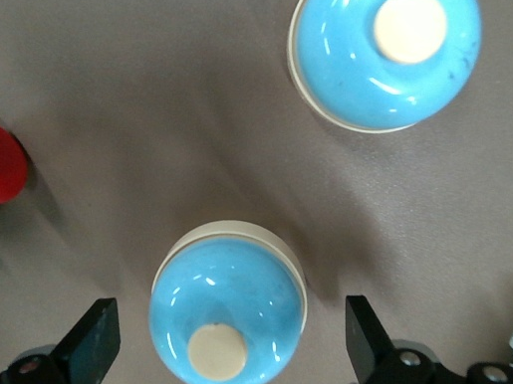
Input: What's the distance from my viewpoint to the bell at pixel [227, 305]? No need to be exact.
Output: 0.13 metres.
